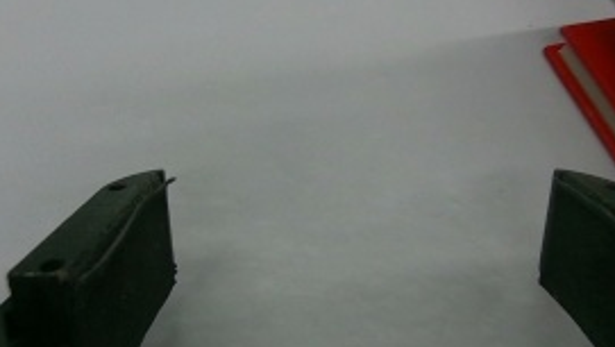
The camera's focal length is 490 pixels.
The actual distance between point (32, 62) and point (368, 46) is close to 9.5cm.
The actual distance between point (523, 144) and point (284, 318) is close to 7.7cm.
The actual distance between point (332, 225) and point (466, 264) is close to 3.2cm.
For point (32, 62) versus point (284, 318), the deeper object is point (32, 62).
